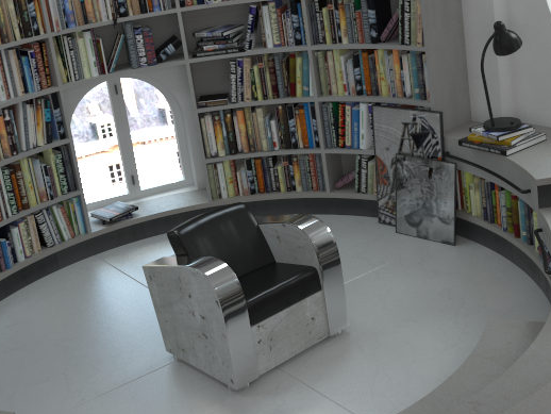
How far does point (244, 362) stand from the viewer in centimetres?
490

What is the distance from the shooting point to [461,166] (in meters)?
6.14

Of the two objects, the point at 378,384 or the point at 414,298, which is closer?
the point at 378,384

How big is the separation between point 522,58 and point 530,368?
256 cm

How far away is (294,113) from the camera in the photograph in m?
6.88

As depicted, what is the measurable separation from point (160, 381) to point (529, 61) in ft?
9.96

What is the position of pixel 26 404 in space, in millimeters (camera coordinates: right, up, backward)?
(-1328, -1046, -5115)

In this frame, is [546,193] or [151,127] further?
[151,127]

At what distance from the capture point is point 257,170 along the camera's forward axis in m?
7.11

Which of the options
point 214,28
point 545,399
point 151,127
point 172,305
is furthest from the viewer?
point 151,127

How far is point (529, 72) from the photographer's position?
238 inches

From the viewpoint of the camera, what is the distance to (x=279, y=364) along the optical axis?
507 centimetres

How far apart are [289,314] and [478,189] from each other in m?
1.75

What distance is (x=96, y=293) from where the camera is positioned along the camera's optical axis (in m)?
6.32

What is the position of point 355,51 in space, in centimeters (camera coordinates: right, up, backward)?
(58, 113, -680)

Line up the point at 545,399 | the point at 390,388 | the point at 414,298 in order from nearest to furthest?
the point at 545,399 → the point at 390,388 → the point at 414,298

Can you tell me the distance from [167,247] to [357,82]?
5.97ft

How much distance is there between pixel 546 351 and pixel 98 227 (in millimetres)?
3733

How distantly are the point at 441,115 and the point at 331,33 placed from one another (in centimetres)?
102

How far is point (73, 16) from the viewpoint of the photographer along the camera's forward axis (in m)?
6.46

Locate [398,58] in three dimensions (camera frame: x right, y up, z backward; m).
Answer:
(0.83, 1.01, -6.33)

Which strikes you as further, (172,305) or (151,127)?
(151,127)

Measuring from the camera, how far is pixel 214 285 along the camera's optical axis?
4.75 metres
